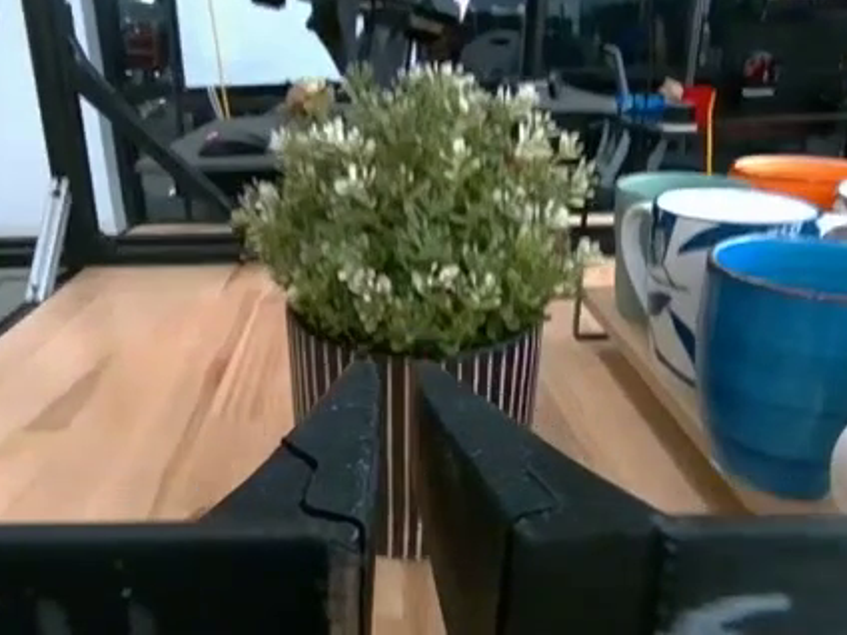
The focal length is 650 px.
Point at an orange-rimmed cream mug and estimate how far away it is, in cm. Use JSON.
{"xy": [804, 176], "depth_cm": 43.8}
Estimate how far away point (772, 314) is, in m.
0.259
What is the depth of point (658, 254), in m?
0.376
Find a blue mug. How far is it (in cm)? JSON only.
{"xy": [828, 308], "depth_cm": 24.4}
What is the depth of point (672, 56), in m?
2.654
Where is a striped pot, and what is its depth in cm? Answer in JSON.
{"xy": [498, 368], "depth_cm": 28.4}
